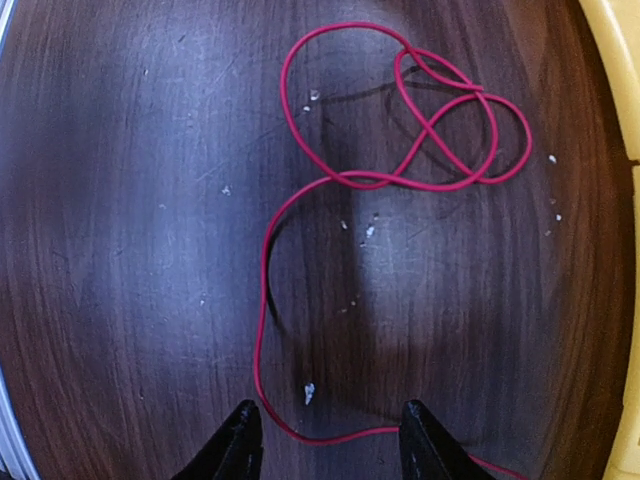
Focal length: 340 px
Q1. Give me the range from the camera to the surface at 519,190.
(A) 106 mm
(B) 37 mm
(C) 179 mm
(D) 63 mm
A1. (A) 106 mm

Q2. Does the gap between the lens and the surface at 80,402 exceed 190 mm?
(A) Yes
(B) No
A2. (B) No

Q3. depth from camera for the surface at 204,50
(A) 109 mm
(B) 52 mm
A3. (A) 109 mm

Q4. Along the viewing direction, how far away is the surface at 567,318?
(A) 189 mm
(B) 107 mm
A4. (B) 107 mm

Q5. How far does the surface at 504,309 lie from the point of view of this shot?
(A) 154 mm
(B) 76 mm
(C) 108 mm
(D) 53 mm
A5. (C) 108 mm

